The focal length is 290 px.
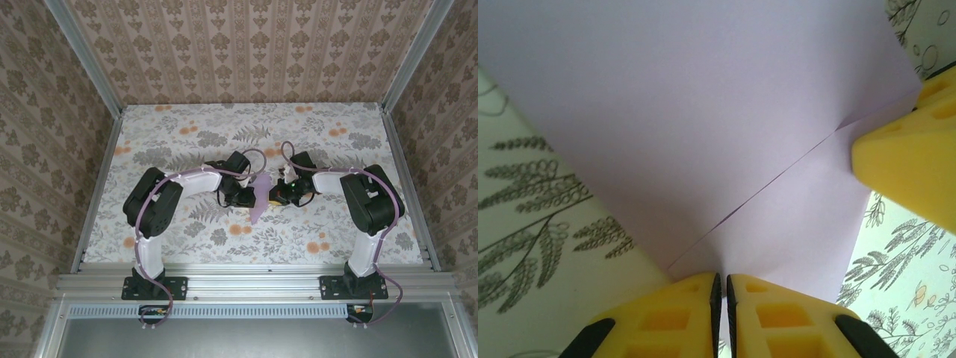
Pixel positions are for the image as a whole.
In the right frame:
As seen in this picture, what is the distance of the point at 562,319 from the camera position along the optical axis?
75 mm

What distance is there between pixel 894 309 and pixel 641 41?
0.181m

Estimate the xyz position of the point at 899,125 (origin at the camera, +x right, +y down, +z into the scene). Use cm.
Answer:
(5.4, -1.6, 8.6)

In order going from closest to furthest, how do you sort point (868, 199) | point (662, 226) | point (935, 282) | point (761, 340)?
point (761, 340), point (662, 226), point (868, 199), point (935, 282)

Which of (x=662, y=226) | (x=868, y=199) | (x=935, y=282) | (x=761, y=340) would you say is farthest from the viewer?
(x=935, y=282)

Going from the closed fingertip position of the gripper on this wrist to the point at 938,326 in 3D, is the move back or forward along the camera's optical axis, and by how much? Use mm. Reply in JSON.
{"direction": "forward", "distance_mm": 104}

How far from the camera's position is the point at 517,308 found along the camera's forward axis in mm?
69

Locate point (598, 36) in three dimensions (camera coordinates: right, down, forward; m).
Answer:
(-0.025, -0.030, 0.059)

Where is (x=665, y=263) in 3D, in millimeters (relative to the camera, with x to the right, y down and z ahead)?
(-16, 24, 83)

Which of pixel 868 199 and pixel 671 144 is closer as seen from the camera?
pixel 671 144

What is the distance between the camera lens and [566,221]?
0.068 meters

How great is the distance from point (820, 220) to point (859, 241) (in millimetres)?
31

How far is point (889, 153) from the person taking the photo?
0.278ft

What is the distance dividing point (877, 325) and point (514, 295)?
0.554 feet

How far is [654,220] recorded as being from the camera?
7.8 cm

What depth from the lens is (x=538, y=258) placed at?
6.7 centimetres

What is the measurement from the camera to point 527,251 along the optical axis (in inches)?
2.59

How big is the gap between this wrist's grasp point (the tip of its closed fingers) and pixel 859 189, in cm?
6.3

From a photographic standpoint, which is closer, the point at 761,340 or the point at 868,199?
the point at 761,340

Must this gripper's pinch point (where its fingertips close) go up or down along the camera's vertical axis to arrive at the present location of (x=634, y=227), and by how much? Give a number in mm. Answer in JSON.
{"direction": "up", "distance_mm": 22}

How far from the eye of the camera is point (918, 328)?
7.23 inches

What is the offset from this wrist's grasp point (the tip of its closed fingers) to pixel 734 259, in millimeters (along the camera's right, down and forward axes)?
(3, -8, 1)

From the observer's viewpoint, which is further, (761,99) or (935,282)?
(935,282)

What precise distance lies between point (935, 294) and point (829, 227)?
129mm

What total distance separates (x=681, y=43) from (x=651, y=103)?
0.016 metres

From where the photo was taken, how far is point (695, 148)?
77 millimetres
